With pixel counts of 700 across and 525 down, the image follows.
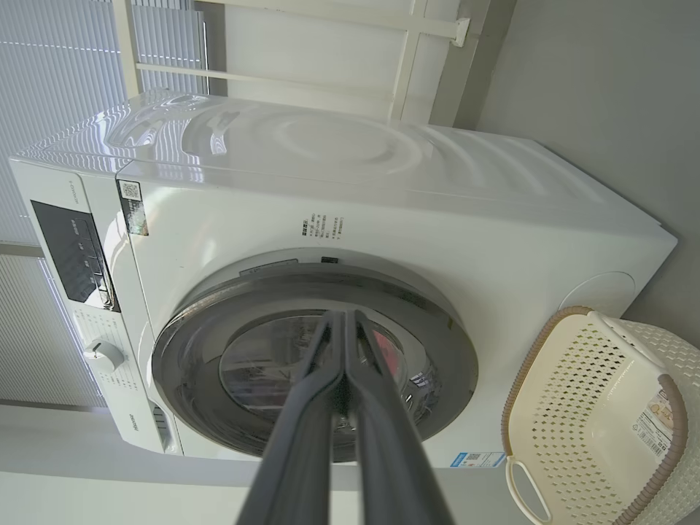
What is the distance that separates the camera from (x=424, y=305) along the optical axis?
41.4cm

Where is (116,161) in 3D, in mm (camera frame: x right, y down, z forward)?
(-267, -116, 387)

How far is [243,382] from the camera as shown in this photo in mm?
568

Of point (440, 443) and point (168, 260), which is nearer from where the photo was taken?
point (168, 260)

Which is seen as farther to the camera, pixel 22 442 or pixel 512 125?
pixel 22 442

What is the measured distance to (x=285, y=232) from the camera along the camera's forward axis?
1.343 feet

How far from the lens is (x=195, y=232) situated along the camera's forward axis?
15.86 inches

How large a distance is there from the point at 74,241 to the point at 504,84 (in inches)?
39.28

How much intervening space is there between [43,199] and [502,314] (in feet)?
1.951

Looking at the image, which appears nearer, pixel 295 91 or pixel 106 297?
pixel 106 297

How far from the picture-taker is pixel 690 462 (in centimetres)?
30.8

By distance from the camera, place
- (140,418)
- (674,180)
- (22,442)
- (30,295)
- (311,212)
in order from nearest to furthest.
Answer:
(311,212), (674,180), (140,418), (30,295), (22,442)

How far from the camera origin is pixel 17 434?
165.7cm

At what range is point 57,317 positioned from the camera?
146.3 cm

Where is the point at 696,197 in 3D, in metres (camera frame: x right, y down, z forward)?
(0.434, -0.082, 0.449)

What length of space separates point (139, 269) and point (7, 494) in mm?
1944

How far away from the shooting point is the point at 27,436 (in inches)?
65.08

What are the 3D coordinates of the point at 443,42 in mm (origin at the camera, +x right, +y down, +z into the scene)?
(272, -643, 1038)

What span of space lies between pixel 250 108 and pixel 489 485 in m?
1.035

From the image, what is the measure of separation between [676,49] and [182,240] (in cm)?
70.4

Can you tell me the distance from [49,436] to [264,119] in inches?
81.94

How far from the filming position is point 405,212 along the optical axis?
0.402 m

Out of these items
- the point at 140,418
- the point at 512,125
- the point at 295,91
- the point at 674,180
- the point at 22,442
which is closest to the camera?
the point at 674,180
